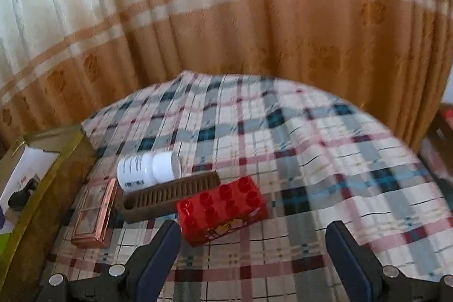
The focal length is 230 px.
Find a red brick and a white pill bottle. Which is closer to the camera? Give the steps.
Red brick: pixel (223, 213), depth ≈ 15.9 cm
White pill bottle: pixel (148, 170), depth ≈ 18.7 cm
Compare the depths: 15.9 < 18.7
Answer: red brick
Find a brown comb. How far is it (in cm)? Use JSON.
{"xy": [171, 198], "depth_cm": 18.2}
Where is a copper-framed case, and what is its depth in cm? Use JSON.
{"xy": [95, 215], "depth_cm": 17.1}
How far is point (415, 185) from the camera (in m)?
0.156
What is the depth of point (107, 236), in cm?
16.9
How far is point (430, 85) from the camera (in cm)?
50.8
